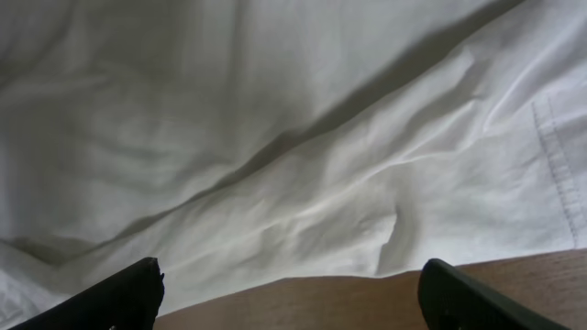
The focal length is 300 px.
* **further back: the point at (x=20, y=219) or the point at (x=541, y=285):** the point at (x=20, y=219)
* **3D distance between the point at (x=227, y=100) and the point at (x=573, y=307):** 9.0 inches
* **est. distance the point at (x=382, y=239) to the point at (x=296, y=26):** 5.3 inches
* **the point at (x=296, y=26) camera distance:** 6.4 inches
